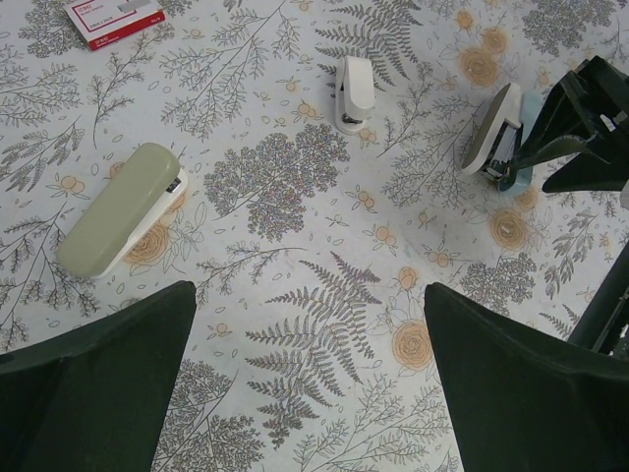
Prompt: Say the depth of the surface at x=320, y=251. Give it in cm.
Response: Roughly 32.4 cm.

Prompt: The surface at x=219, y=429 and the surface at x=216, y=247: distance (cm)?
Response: I get 13.8 cm.

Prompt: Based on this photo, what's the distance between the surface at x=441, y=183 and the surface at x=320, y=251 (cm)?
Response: The distance is about 13.5 cm.

